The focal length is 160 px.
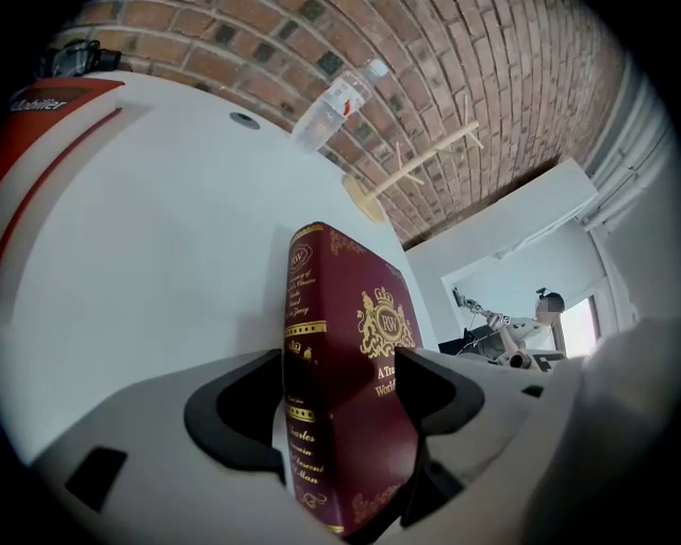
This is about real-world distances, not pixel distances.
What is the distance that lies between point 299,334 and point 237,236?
96 millimetres

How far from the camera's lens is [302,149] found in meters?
0.277

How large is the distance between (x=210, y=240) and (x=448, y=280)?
3.565ft

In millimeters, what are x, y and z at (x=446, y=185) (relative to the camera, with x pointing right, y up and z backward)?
(464, 383, -569)

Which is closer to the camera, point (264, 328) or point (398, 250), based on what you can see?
point (264, 328)

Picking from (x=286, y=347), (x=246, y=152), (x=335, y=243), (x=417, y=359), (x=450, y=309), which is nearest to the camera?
(x=417, y=359)

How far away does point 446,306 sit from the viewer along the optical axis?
795 mm

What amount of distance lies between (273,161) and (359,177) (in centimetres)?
34.4

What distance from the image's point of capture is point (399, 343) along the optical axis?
0.455 ft

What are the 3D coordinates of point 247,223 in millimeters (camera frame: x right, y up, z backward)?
(-85, 47, -133)

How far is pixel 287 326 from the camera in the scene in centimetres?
10.4

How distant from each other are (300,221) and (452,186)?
757mm

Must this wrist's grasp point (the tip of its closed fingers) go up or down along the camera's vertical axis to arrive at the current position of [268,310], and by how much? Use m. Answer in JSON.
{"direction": "up", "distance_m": 0.026}

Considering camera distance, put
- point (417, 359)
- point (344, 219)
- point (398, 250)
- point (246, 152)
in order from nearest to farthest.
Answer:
1. point (417, 359)
2. point (246, 152)
3. point (344, 219)
4. point (398, 250)

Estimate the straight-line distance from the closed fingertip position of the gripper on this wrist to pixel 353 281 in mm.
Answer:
51

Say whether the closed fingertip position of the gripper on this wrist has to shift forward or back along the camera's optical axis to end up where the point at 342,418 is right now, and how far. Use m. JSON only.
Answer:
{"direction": "back", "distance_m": 0.026}

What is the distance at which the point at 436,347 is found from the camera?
361 millimetres

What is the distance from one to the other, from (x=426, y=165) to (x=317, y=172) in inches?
16.99

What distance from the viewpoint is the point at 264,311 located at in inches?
4.45

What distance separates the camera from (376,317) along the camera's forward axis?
5.09 inches

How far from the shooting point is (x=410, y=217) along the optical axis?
754 millimetres

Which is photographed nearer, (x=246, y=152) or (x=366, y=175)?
(x=246, y=152)

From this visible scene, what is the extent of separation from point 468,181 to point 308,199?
0.784 m

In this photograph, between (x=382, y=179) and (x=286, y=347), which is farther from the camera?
(x=382, y=179)

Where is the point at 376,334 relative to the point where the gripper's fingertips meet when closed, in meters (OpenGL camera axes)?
(0.021, 0.005, -0.010)

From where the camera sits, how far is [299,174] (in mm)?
234

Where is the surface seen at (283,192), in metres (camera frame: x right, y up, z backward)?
(-0.072, 0.106, -0.188)
